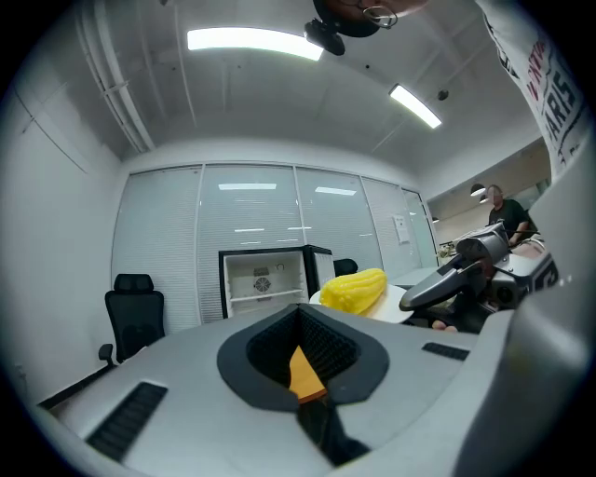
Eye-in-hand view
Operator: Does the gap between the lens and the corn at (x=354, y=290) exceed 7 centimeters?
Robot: yes
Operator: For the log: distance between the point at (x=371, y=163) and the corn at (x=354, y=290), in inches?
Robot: Somewhere around 112.8 inches.
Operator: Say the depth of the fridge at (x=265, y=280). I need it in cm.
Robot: Roughly 77.4 centimeters from the viewpoint.
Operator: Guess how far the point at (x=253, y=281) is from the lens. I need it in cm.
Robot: 74.7 centimeters from the camera.
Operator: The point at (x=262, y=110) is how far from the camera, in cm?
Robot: Maybe 185.9 centimeters.
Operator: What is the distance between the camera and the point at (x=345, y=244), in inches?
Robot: 61.8 inches, roughly.
